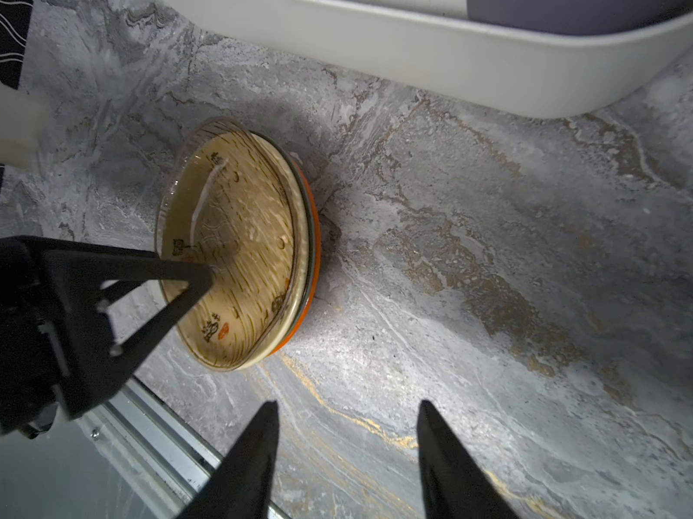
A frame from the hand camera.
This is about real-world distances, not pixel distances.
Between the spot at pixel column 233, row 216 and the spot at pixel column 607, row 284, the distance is 22.4 centimeters.
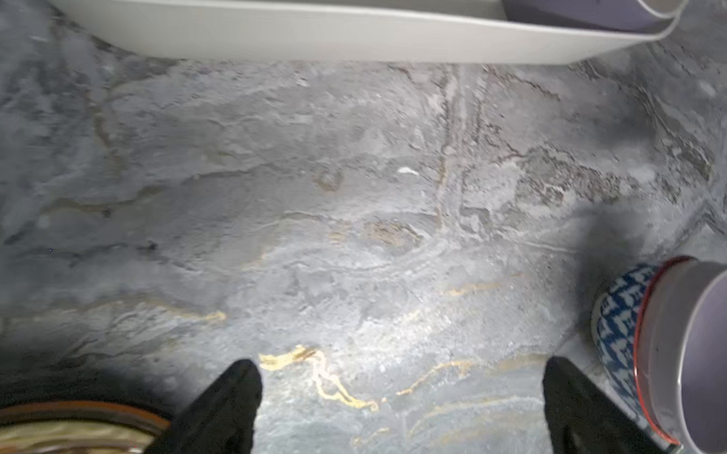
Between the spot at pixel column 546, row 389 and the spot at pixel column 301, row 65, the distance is 18.4 centimeters.
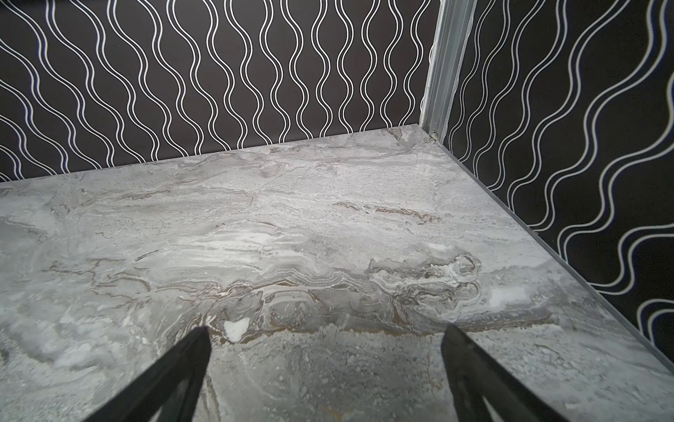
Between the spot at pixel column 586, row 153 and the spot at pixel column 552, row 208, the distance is 6.8 centimeters.
